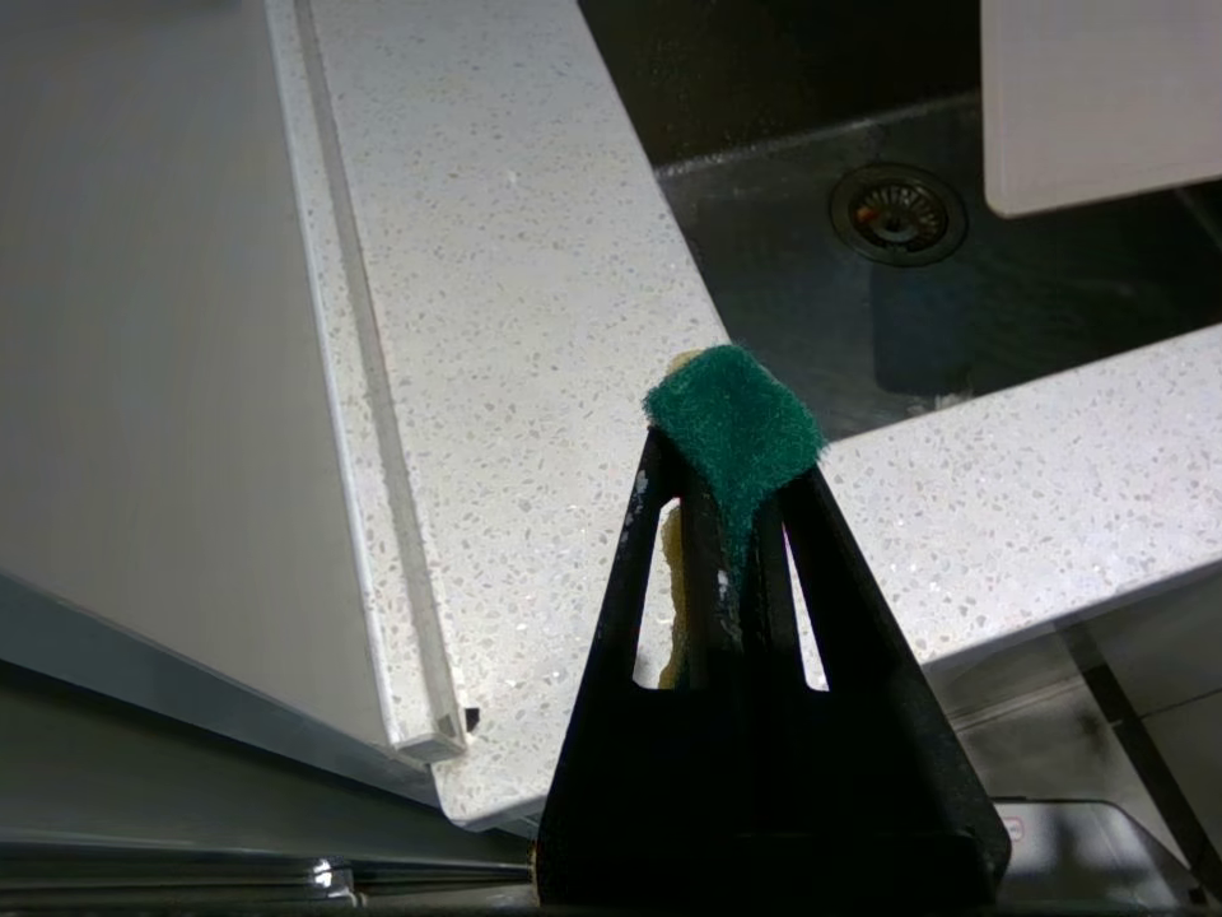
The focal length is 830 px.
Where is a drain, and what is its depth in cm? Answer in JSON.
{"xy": [895, 208], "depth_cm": 71.8}
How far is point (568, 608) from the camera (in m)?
0.320
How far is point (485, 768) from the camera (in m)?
0.294
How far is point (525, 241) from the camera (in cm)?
41.5
